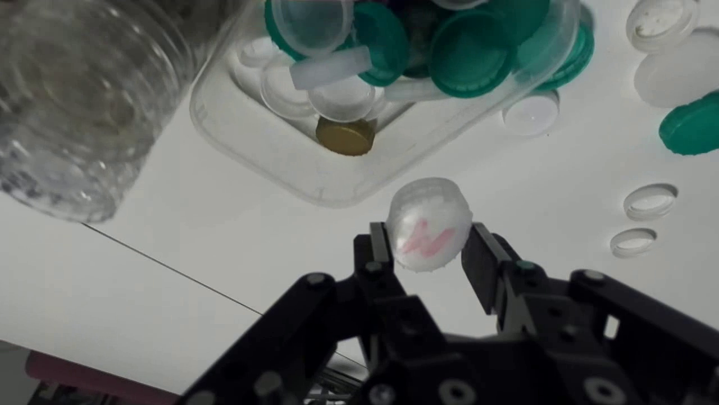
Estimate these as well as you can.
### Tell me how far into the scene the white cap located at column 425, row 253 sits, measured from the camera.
approximately 165 millimetres

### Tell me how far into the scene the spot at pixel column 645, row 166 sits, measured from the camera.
approximately 261 millimetres

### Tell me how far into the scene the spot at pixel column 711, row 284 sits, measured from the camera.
approximately 358 millimetres

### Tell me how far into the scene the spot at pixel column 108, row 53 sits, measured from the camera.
approximately 112 millimetres

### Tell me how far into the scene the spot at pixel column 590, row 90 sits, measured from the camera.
approximately 224 millimetres

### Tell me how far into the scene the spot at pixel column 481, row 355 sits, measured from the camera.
approximately 86 millimetres

